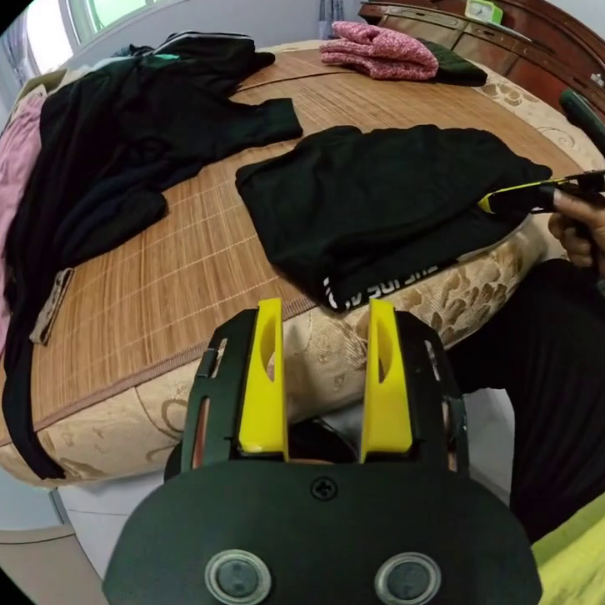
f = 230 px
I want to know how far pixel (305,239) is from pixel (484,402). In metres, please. 0.859
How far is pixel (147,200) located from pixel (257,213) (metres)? 0.199
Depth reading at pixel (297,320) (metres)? 0.226
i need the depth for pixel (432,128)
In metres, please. 0.315
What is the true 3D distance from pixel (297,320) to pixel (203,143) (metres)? 0.387
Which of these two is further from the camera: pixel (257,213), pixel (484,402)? pixel (484,402)
